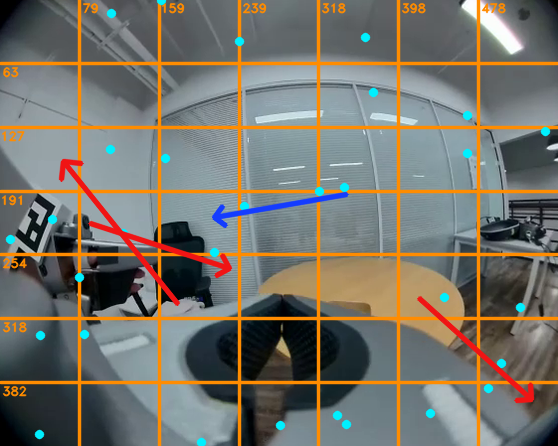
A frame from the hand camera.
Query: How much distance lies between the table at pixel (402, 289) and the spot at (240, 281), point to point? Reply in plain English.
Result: I get 1.20m.
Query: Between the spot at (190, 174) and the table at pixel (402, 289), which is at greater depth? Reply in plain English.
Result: The spot at (190, 174) is deeper.
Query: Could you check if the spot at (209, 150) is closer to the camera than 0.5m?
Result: no
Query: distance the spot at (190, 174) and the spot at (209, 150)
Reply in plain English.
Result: That's roughly 0.28m.
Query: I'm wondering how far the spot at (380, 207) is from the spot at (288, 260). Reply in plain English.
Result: That's roughly 0.93m.
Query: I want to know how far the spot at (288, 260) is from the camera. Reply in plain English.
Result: About 1.25m.
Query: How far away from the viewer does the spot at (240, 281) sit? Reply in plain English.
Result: Estimated at 1.29m.
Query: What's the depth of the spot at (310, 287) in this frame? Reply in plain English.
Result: Close to 0.74m.
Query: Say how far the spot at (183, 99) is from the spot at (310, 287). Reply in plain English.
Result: About 2.15m, straight-line.
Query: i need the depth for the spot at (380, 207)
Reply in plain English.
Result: It's about 1.16m away.
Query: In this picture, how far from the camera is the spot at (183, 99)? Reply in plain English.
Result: Roughly 1.22m from the viewpoint.
